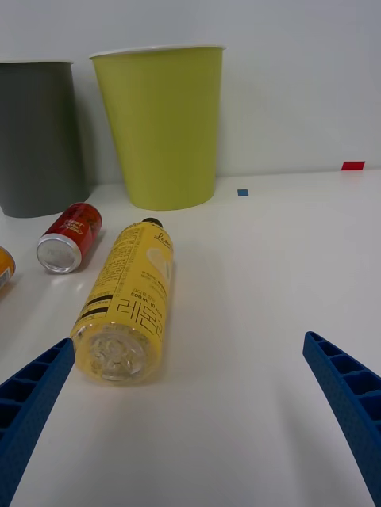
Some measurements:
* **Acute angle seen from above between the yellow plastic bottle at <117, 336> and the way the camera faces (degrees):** 7
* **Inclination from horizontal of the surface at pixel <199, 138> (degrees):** 87
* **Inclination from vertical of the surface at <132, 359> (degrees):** 5
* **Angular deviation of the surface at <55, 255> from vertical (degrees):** 1
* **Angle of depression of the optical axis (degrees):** 30
